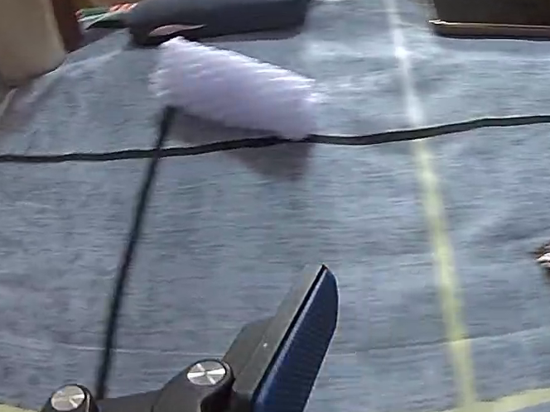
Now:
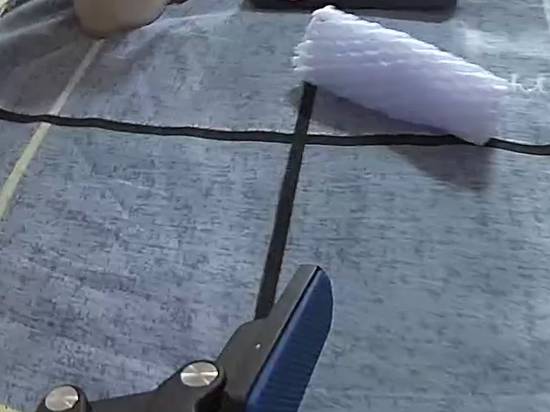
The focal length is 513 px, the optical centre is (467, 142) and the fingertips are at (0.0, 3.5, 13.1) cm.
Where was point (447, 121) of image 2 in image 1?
[269, 123]
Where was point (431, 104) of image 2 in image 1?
[255, 110]
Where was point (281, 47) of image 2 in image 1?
[151, 78]
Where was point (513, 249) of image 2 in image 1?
[320, 228]
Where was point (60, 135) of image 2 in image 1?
out of view
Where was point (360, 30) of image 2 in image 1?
[198, 54]
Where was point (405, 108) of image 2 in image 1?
[236, 116]
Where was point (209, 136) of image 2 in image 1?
[89, 158]
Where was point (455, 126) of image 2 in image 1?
[276, 127]
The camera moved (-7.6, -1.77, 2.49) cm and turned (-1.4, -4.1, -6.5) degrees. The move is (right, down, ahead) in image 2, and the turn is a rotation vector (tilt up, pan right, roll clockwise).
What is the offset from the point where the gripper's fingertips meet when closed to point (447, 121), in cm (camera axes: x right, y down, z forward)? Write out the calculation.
Match in image 1: (269, 123)
Lens distortion: too large to triangulate
Estimated depth ≈ 24.1 cm
Right of the camera = (x − centre x) × depth / focal length = (447 − 467) × 24.1 / 513 = -0.9 cm
Down from the camera = (y − centre y) × depth / focal length = (121 − 142) × 24.1 / 513 = -1.0 cm
From the fingertips = (right, down, depth) − fingertips = (-0.9, -1.0, 24.1) − (0.0, 3.5, 13.1) = (-0.9, -4.5, 11.0) cm
Is that point where the fingertips would close? no
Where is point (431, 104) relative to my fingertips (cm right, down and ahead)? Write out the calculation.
Match in image 1: (255, 110)
Lens distortion: too large to triangulate
Estimated depth ≈ 23.9 cm
Right of the camera = (x − centre x) × depth / focal length = (431 − 467) × 23.9 / 513 = -1.7 cm
Down from the camera = (y − centre y) × depth / focal length = (104 − 142) × 23.9 / 513 = -1.8 cm
From the fingertips = (right, down, depth) − fingertips = (-1.7, -1.8, 23.9) − (0.0, 3.5, 13.1) = (-1.7, -5.3, 10.8) cm
Is that point where the fingertips would close? no
